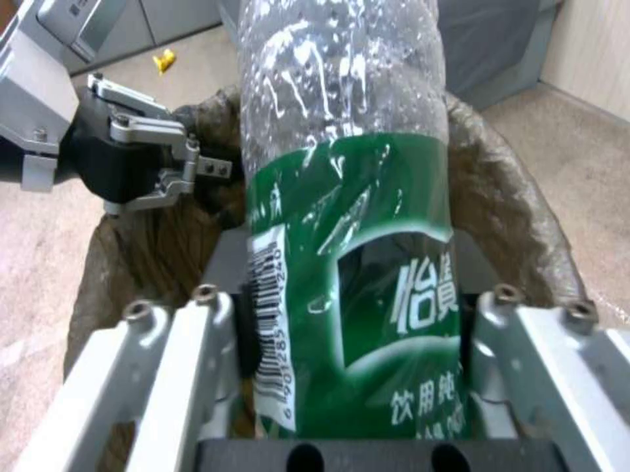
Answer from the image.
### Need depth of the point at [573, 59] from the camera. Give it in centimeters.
roughly 88.9 centimeters

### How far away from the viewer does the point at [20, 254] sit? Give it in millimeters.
roughly 925 millimeters

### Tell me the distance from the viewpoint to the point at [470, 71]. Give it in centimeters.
roughly 76.7 centimeters

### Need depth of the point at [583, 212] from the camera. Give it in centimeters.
roughly 63.7 centimeters

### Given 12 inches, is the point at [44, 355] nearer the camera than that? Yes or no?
no

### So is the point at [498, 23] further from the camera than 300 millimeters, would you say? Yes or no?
yes

